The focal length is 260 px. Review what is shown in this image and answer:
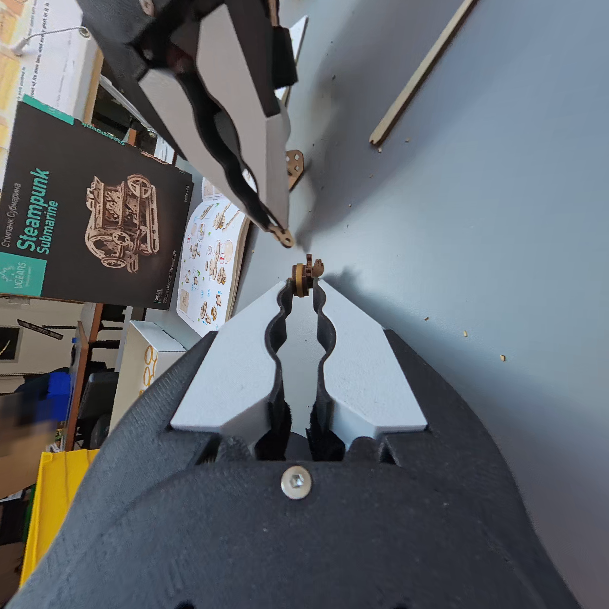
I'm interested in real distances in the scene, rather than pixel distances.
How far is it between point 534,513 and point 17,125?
18.24 inches

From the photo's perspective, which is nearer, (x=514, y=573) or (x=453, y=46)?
(x=514, y=573)

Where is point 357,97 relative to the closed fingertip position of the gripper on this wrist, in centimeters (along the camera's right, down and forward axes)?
(3.5, -12.0, 1.3)

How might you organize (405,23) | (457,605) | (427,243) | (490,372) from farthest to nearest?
(405,23)
(427,243)
(490,372)
(457,605)

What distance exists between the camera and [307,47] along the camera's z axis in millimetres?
214

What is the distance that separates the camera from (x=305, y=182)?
0.191m

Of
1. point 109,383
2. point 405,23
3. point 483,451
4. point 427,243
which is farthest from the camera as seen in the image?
point 109,383

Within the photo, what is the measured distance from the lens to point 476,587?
3.8 centimetres

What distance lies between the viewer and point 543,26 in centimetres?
10.0

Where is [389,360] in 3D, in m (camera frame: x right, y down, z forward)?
(0.027, 0.018, 0.082)

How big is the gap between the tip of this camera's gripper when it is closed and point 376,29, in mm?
166

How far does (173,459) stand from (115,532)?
0.015 metres

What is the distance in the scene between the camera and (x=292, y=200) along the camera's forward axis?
0.199 metres

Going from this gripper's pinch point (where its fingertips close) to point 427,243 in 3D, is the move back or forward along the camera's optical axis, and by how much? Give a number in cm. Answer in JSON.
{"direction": "back", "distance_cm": 3.2}

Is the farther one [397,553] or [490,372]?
[490,372]

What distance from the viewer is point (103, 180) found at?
301 mm

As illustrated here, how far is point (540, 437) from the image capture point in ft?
0.278

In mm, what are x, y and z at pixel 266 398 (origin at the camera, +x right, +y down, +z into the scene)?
(-10, 26, 71)

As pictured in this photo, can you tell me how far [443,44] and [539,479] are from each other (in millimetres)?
192

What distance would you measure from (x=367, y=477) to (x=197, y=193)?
1.298 feet

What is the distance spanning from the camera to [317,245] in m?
0.173

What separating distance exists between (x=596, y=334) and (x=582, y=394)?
1.9cm

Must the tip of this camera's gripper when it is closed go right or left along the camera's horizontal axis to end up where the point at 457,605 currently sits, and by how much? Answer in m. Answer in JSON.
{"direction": "right", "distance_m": 0.023}

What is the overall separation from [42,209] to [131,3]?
258 millimetres

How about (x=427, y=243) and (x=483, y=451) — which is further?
(x=427, y=243)

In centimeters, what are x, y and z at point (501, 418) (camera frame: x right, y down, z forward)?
(7.1, 4.1, 9.3)

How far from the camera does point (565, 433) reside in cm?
8.1
